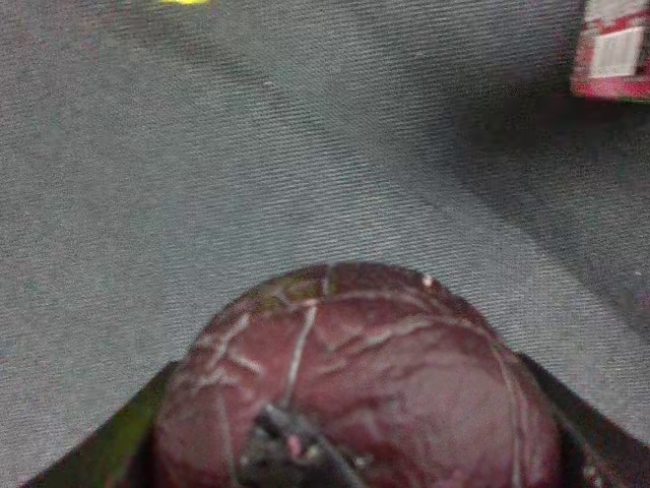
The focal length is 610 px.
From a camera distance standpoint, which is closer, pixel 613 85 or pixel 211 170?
pixel 613 85

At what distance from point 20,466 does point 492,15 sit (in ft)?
0.936

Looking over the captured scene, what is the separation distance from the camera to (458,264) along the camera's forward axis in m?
0.265

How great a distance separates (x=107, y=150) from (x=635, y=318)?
0.772 ft

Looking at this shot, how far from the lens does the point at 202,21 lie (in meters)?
0.242

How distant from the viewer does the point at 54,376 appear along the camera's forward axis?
27.8 centimetres

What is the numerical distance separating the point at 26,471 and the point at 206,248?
0.138 m

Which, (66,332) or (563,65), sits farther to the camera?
(66,332)

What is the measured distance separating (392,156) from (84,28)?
0.131 m

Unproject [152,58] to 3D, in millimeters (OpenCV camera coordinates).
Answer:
(-70, -75, 246)

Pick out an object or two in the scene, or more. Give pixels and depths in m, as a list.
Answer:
- ball [356,385]: 0.079 m

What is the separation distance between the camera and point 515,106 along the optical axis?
0.818ft

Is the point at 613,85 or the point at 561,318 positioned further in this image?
the point at 561,318

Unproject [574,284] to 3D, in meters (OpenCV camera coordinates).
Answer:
(0.105, 0.016, 0.267)

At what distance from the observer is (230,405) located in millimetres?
82

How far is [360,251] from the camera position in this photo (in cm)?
26.4

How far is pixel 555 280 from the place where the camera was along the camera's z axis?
0.266 metres

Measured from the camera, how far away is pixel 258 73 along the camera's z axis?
0.247 meters
